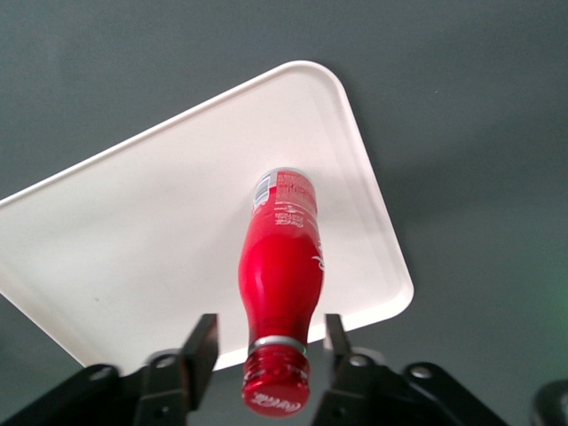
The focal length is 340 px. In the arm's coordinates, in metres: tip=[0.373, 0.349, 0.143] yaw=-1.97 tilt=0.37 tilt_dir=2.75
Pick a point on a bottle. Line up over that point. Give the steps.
Bottle: pixel (280, 266)
Spot straight below the gripper: (266, 330)
Gap right in the picture: about 0.007 m
Gap up in the picture: about 0.025 m
Picture right, in the arm's axes = (cos(yaw), sin(yaw)) = (cos(-1.97), sin(-1.97)) = (-0.389, -0.921)
Picture up, in the arm's axes = (-sin(yaw), cos(yaw)) = (0.921, -0.389)
Move = gap right * picture right + gap up * picture up = 0.007 * (-0.389, -0.921) + 0.025 * (0.921, -0.389) = (0.020, -0.016) m
Target = tip + move = (0.373, 0.349) + (0.020, -0.016) = (0.393, 0.333) m
Length of the move = sqrt(0.020^2 + (-0.016)^2) = 0.026 m
Lined up to begin with (within 0.02 m)? 0.026 >= 0.02, so no
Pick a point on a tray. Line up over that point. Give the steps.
Tray: pixel (121, 246)
Spot straight below the gripper: (266, 330)
Gap right in the picture: about -0.145 m
Gap up in the picture: about -0.052 m, ignoring height (the point only appears above the landing spot because of the viewpoint)
Picture right, in the arm's axes = (cos(yaw), sin(yaw)) = (cos(-1.97), sin(-1.97)) = (-0.389, -0.921)
Picture up, in the arm's axes = (-sin(yaw), cos(yaw)) = (0.921, -0.389)
Move = gap right * picture right + gap up * picture up = -0.145 * (-0.389, -0.921) + (-0.052) * (0.921, -0.389) = (0.009, 0.154) m
Target = tip + move = (0.373, 0.349) + (0.009, 0.154) = (0.382, 0.503) m
Length of the move = sqrt(0.009^2 + 0.154^2) = 0.154 m
Lined up to begin with (within 0.02 m)? 0.154 >= 0.02, so no
